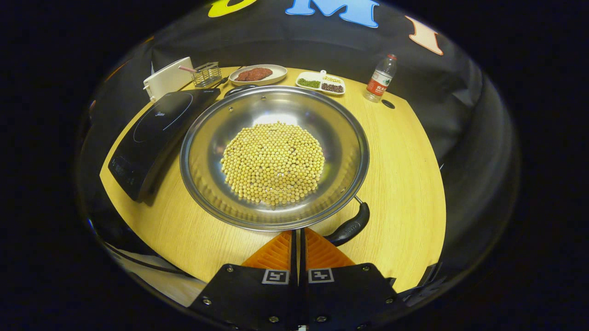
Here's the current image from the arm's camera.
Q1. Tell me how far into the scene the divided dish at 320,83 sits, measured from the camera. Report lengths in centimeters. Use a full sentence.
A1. The z-distance from the camera to the divided dish at 320,83 is 39.4cm.

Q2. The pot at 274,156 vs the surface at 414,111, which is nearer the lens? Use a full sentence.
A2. Measured from the camera, the closer of the pot at 274,156 and the surface at 414,111 is the pot at 274,156.

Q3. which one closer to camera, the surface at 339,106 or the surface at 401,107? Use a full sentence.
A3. Of the surface at 339,106 and the surface at 401,107, the shallower in depth is the surface at 339,106.

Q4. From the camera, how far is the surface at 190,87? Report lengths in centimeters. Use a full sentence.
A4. Seen from the camera, the surface at 190,87 lies at a depth of 38.1cm.

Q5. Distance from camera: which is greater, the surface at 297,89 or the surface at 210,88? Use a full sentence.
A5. Between the surface at 297,89 and the surface at 210,88, the one lying at greater depth is the surface at 210,88.

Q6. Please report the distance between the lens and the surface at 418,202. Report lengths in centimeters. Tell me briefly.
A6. The surface at 418,202 is at a depth of 22.1cm.

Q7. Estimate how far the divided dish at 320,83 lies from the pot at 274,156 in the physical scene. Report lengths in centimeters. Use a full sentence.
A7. The real-world distance between the pot at 274,156 and the divided dish at 320,83 is approximately 35.3cm.

